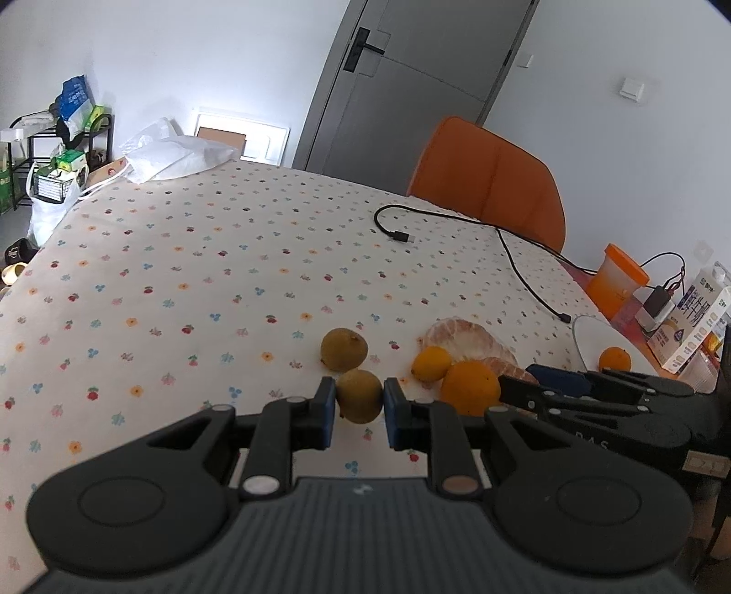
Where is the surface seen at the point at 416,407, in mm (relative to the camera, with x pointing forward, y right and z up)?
(106, 18, -33)

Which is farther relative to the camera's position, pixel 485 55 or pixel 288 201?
pixel 485 55

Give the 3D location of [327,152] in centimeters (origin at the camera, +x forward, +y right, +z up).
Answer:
(156.0, -16.8, 75.3)

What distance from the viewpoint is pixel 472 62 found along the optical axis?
1333 mm

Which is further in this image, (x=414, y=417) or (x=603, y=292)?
(x=603, y=292)

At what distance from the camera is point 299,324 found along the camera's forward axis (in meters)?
0.225

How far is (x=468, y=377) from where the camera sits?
198mm

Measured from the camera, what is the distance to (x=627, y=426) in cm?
12.2

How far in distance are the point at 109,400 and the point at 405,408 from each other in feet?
0.474

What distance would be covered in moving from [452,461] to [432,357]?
0.152 meters

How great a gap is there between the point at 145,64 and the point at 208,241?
160.0 cm

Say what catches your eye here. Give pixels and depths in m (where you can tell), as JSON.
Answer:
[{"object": "orange-lidded cup", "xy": [617, 279], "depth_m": 0.452}, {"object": "orange chair", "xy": [494, 178], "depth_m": 0.762}, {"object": "white plastic bag", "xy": [174, 156], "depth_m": 0.304}, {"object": "brown kiwi", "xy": [360, 395], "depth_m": 0.139}, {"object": "black USB cable", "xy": [507, 247]}, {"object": "milk carton", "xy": [690, 320]}]

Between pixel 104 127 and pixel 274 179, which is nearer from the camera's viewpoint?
pixel 274 179

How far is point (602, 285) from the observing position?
0.478m

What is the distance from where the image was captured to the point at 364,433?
17.8 centimetres

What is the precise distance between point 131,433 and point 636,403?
0.297m

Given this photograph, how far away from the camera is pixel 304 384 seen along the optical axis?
18.9 cm

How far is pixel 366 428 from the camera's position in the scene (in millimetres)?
181
